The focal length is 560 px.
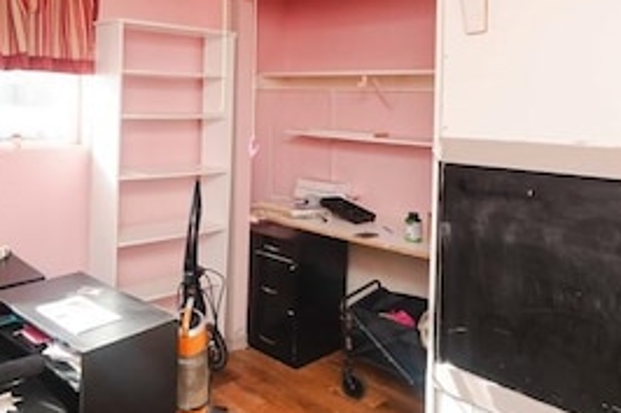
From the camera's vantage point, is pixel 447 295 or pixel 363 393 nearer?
pixel 447 295

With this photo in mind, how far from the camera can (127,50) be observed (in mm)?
3019

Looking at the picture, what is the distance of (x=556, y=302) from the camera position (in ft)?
7.19

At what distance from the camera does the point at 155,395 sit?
2000 mm

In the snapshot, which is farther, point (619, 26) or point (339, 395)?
point (339, 395)

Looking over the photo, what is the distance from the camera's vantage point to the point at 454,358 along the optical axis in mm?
2428

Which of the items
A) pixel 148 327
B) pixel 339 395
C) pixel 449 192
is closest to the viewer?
pixel 148 327

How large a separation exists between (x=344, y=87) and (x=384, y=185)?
2.19 ft

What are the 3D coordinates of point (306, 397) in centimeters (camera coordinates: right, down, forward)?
(-8, 95, 324)

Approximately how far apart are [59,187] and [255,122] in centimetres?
151

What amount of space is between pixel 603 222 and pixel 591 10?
26.4 inches

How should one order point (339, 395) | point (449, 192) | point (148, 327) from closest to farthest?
point (148, 327) < point (449, 192) < point (339, 395)

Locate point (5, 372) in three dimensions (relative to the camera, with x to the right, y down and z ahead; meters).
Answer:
(-0.91, 0.49, 1.60)

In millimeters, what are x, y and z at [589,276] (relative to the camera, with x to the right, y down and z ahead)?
(829, 181, 2129)

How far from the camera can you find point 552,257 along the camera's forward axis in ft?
7.15

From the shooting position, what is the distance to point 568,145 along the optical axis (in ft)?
6.85

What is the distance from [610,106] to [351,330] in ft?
5.82

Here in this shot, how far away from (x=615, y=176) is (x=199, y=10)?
2458 mm

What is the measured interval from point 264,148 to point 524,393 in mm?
2274

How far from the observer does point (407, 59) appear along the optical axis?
11.5ft

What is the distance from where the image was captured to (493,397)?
7.73 ft

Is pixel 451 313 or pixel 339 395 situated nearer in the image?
pixel 451 313

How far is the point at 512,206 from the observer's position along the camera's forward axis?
221 cm
